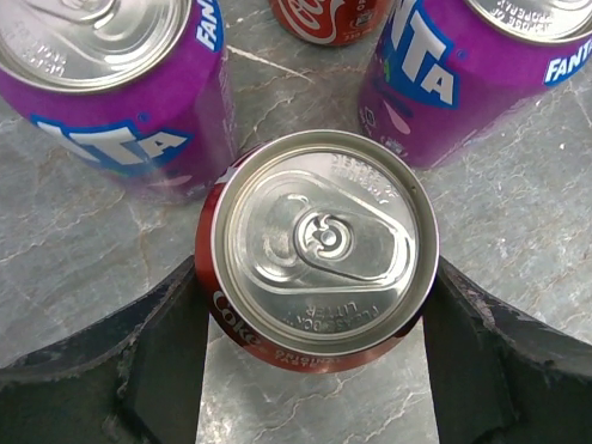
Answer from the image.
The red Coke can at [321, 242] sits 0.113m from the camera.
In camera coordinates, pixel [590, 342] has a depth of 0.223m.
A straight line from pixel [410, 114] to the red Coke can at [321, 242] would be 0.089m long.
